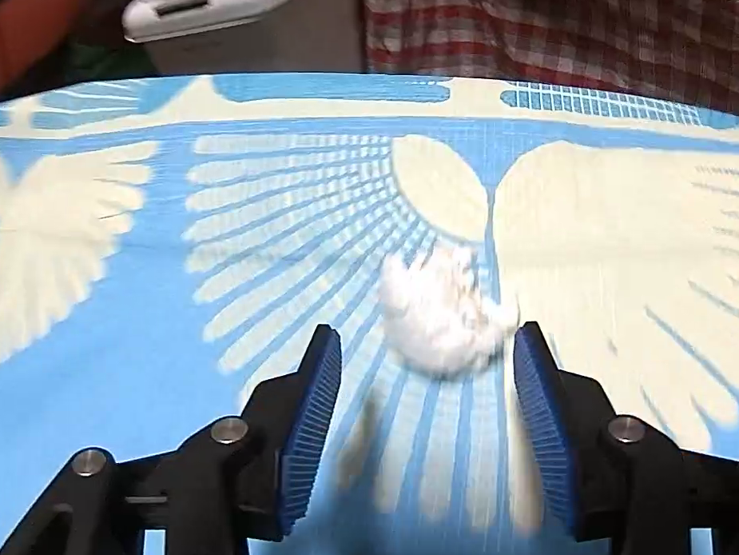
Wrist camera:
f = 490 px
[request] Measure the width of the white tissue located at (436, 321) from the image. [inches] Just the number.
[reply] 1.4
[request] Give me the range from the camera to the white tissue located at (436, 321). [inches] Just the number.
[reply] 5.8
